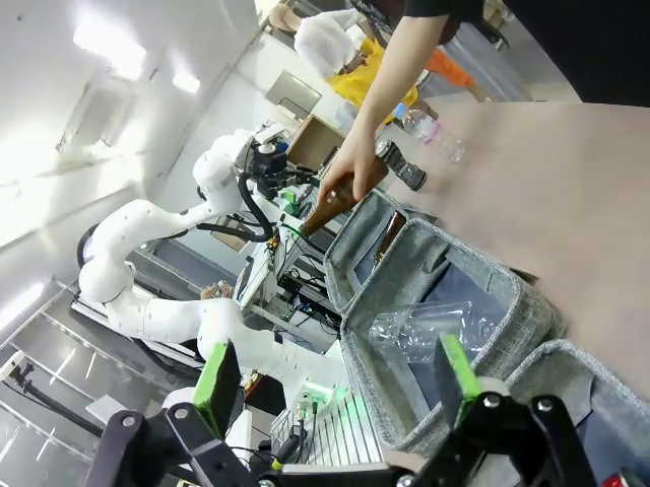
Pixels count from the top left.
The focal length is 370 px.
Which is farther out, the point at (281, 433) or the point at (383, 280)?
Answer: the point at (281, 433)
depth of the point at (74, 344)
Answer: 115.7 in
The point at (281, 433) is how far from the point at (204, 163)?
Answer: 32.6 in
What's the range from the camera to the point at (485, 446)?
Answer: 3.8 in
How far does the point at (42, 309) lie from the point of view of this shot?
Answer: 115.4 in
